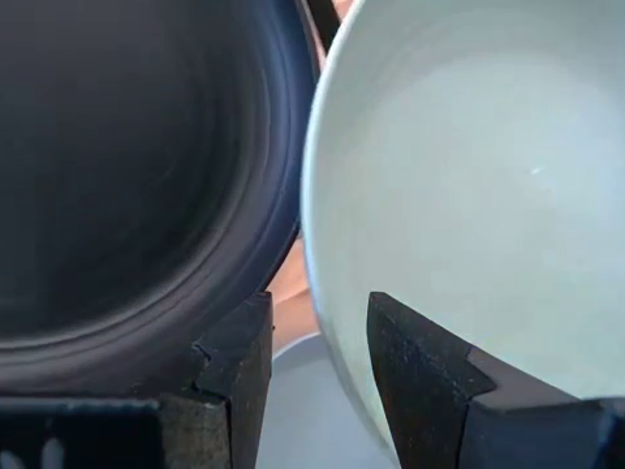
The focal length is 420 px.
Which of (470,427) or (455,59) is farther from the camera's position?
(455,59)

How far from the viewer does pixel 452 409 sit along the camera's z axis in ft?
0.218

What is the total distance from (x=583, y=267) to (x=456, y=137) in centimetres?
7.9

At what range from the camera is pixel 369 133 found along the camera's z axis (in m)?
0.141

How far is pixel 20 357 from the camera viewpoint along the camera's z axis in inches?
5.34

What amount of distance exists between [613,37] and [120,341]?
0.209 metres

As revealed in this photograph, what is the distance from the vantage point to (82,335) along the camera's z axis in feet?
0.466

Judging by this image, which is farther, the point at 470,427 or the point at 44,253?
the point at 44,253

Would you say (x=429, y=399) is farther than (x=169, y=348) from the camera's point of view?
No

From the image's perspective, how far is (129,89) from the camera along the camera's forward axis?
146mm

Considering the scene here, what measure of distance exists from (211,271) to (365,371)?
0.204ft

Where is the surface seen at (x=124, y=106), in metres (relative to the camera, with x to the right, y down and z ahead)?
(-0.067, -0.046, 0.146)

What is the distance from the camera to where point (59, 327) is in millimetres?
141

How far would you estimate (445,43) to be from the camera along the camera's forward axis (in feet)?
0.473

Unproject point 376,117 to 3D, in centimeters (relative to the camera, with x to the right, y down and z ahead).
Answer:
(2.1, -3.9, 14.1)

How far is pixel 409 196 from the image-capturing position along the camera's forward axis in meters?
0.152

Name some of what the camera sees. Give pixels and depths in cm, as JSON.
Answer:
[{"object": "black plate", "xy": [65, 171], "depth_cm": 14.1}]

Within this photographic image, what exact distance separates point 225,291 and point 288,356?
8.50 inches
